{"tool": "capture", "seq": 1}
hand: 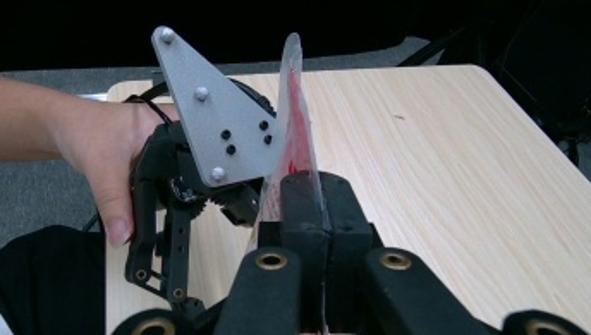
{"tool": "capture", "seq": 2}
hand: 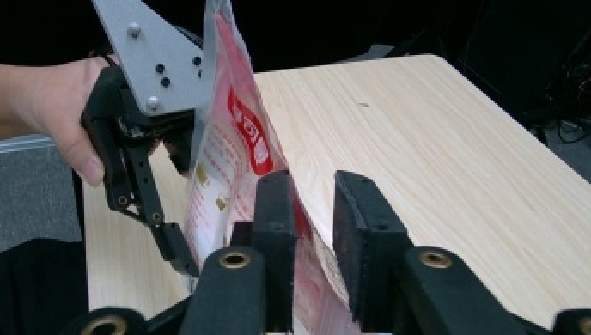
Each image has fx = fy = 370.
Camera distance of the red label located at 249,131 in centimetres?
14.7 cm
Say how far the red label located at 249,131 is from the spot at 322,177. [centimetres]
29.8 cm
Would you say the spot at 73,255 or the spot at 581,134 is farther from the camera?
The spot at 581,134
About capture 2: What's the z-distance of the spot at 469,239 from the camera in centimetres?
40.5 cm
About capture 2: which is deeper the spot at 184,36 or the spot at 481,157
The spot at 481,157
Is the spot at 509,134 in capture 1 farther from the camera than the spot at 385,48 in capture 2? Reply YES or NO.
NO
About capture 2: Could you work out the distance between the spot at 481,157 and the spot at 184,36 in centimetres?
43.7 cm
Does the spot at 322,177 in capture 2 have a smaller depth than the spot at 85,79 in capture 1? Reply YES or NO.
YES
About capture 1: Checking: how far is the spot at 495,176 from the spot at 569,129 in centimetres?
128.0 cm
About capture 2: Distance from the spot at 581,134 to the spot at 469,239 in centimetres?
164.5 cm
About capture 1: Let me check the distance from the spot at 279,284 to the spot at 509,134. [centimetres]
57.3 cm
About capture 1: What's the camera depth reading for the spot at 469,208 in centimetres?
44.2 cm
